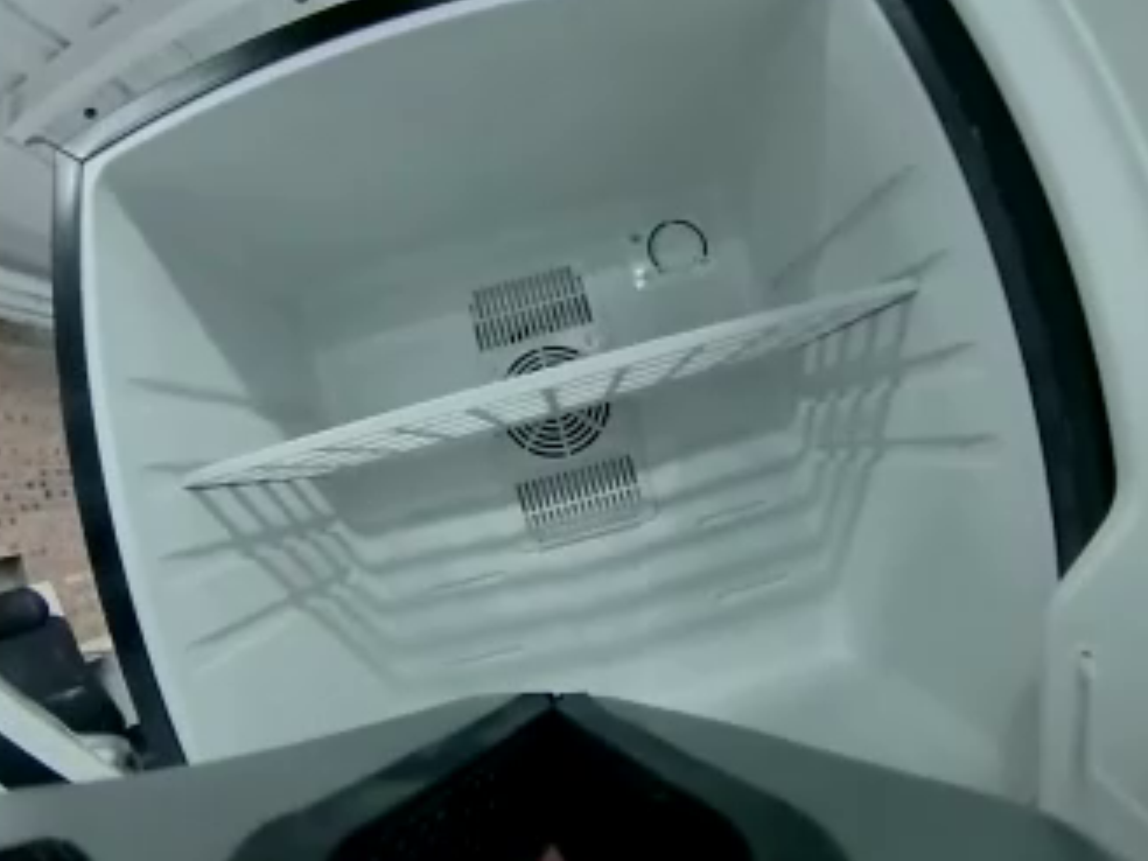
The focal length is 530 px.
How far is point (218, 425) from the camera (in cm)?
25.9
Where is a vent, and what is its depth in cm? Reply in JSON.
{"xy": [537, 306], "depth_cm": 39.2}
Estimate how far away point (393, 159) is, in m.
0.262
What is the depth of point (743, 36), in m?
0.220
